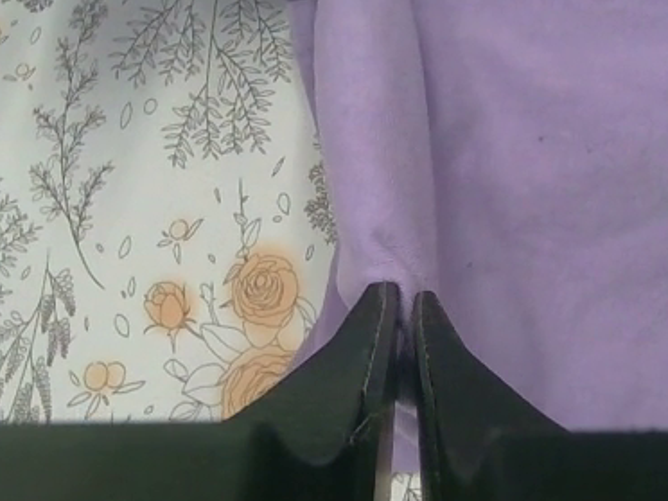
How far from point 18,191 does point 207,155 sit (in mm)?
85

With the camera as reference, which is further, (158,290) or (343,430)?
(158,290)

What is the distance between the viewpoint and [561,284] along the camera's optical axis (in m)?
0.228

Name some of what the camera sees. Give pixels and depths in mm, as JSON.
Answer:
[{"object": "shirt", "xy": [656, 105], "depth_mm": 227}]

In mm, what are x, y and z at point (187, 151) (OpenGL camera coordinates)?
(-58, 40, -289)

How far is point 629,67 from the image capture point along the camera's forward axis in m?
0.233

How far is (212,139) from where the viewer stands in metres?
0.287

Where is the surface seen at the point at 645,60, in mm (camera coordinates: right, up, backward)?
(108, 66, -231)

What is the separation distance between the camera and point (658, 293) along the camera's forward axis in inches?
8.68

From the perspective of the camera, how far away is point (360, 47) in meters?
0.196

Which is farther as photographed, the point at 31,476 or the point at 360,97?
the point at 360,97

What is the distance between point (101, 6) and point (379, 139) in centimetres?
18.4

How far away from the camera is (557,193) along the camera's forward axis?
232mm

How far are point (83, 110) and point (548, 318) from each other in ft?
0.686

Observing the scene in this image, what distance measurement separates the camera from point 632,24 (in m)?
0.234

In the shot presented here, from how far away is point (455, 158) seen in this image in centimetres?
24.3

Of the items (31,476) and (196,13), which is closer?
(31,476)

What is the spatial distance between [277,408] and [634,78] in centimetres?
19.9
